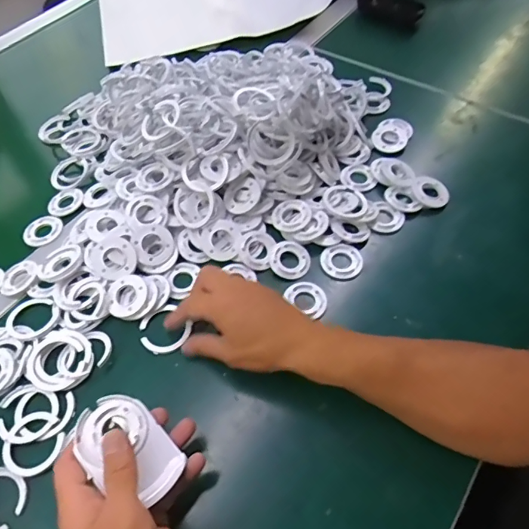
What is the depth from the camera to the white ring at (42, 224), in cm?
51.9
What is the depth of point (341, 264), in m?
0.47
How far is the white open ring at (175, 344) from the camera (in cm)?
43.8
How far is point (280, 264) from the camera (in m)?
0.47
